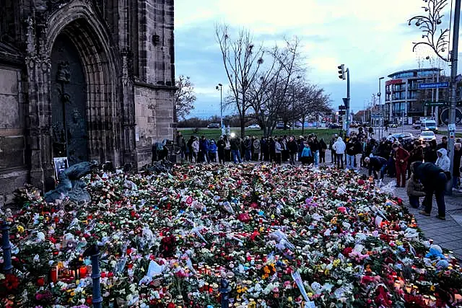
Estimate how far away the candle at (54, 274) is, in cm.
457.4
